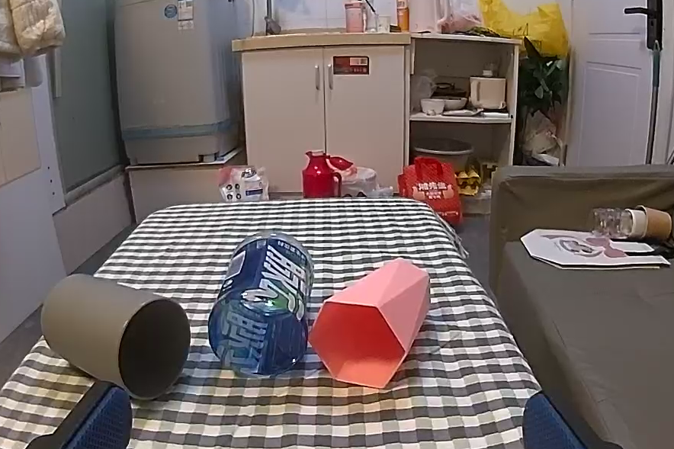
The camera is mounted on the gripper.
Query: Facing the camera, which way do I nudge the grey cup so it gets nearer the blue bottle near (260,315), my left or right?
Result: left
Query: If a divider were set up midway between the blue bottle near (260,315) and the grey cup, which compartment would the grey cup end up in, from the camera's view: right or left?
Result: left
